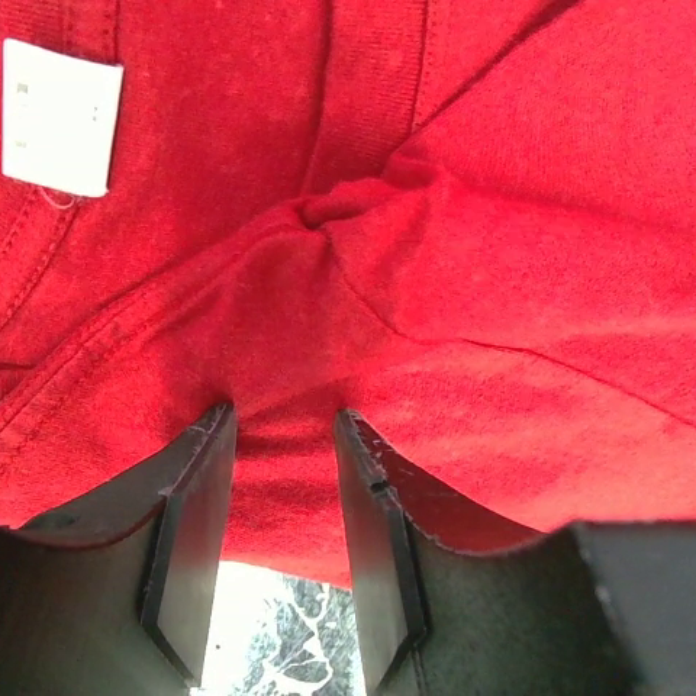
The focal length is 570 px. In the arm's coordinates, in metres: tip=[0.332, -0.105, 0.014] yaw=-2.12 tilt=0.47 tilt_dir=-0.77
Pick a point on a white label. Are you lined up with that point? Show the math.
White label: pixel (63, 116)
Where the gripper would land: (280, 425)
Gap right in the image ≈ -0.045 m
Gap up in the image ≈ 0.076 m
Image right, in the arm's axes = (cos(yaw), sin(yaw)) = (cos(-2.12), sin(-2.12)) = (-0.522, -0.853)
Image up, in the arm's axes = (-sin(yaw), cos(yaw)) = (0.853, -0.522)
Move = gap right × image right + gap up × image up = -0.045 × (-0.522, -0.853) + 0.076 × (0.853, -0.522) = (0.088, -0.001) m
Target = tip + move = (0.332, -0.105) + (0.088, -0.001) = (0.420, -0.106) m
Distance to move = √(0.088² + (-0.001)²) = 0.088 m
Lined up (within 0.02 m)? 0.088 ≥ 0.02, so no
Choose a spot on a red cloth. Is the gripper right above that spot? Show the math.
Red cloth: pixel (476, 218)
Where the gripper would land: (280, 425)
Gap right in the image ≈ 0.041 m
Gap up in the image ≈ 0.056 m
Image right, in the arm's axes = (cos(yaw), sin(yaw)) = (cos(-2.12), sin(-2.12)) = (-0.522, -0.853)
Image up, in the arm's axes = (-sin(yaw), cos(yaw)) = (0.853, -0.522)
Move = gap right × image right + gap up × image up = 0.041 × (-0.522, -0.853) + 0.056 × (0.853, -0.522) = (0.026, -0.064) m
Target = tip + move = (0.332, -0.105) + (0.026, -0.064) = (0.358, -0.169) m
Distance to move = √(0.026² + (-0.064)²) = 0.069 m
Lined up (within 0.02 m)? 0.069 ≥ 0.02, so no
